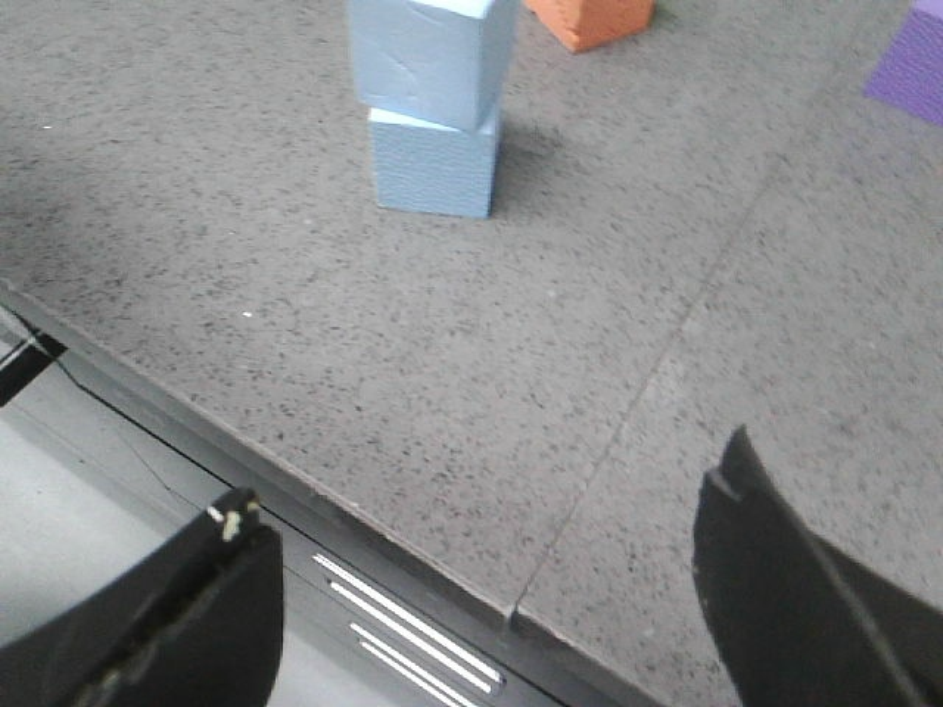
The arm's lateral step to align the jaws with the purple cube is 0.253 m to the right.
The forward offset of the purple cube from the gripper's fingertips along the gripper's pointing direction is 0.361 m.
